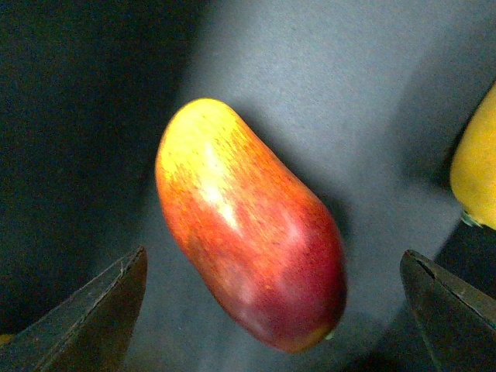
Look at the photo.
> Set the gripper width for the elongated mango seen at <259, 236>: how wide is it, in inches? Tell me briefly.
The elongated mango seen at <259, 236>: about 2.2 inches.
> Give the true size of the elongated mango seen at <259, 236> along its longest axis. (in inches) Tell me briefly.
It's 4.1 inches long.
